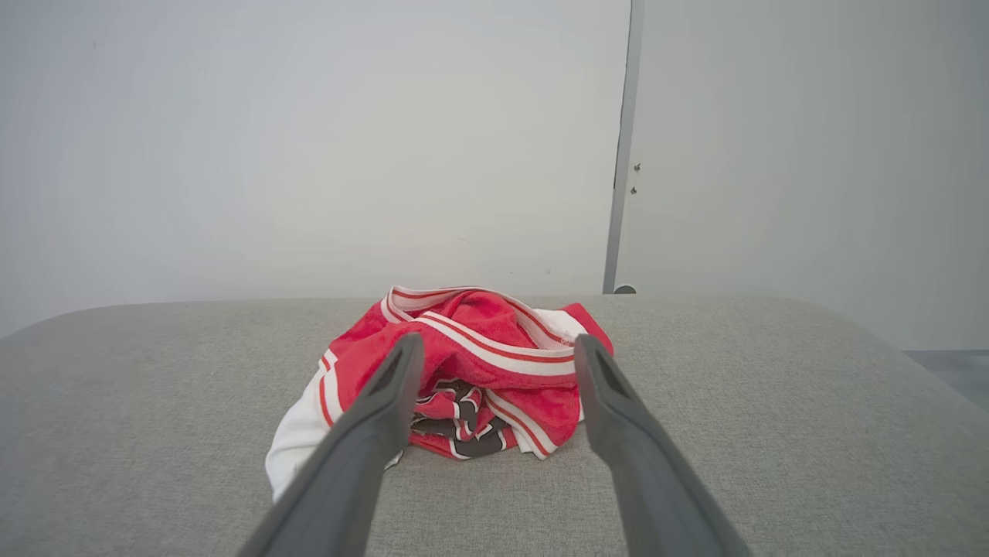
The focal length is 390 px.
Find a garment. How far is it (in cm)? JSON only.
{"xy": [499, 399], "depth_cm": 25.1}
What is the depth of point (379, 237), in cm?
64.7
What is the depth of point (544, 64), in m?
0.550
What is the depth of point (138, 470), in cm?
25.5
